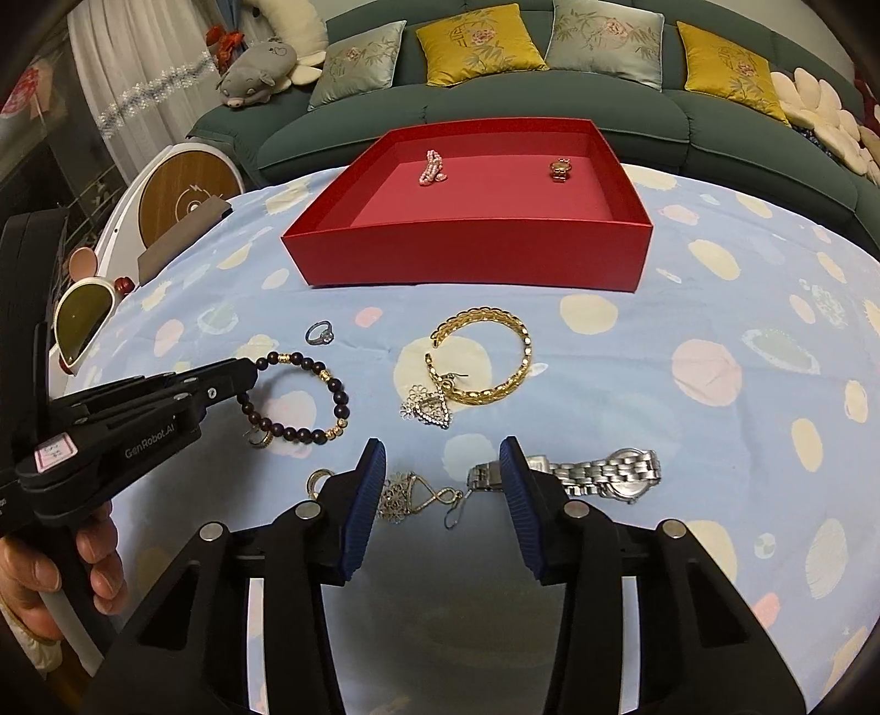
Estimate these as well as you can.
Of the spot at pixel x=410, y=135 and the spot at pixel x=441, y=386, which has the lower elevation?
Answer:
spot at pixel x=441, y=386
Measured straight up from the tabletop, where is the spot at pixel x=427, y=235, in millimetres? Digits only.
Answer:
40
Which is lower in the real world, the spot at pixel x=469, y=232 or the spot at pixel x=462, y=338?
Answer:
spot at pixel x=462, y=338
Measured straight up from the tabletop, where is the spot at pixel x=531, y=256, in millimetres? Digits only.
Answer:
24
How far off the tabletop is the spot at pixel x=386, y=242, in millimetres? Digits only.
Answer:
37
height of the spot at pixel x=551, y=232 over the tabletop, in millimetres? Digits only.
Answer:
42
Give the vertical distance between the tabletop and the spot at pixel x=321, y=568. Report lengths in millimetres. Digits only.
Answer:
77
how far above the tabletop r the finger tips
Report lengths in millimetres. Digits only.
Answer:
22
